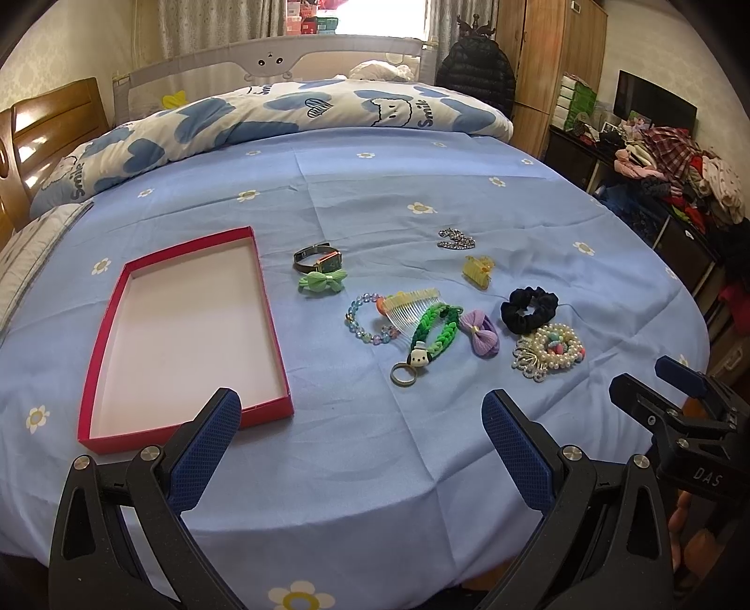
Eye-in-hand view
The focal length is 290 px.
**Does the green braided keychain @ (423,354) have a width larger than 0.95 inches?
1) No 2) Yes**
2

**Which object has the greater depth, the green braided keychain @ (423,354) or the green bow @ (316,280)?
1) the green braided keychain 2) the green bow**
2

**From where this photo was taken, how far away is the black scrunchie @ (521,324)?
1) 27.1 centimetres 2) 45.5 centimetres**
1

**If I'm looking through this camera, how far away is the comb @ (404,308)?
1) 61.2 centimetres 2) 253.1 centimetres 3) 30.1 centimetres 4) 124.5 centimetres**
3

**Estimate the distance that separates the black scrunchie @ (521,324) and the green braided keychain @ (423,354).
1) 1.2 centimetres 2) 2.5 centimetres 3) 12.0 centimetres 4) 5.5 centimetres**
3

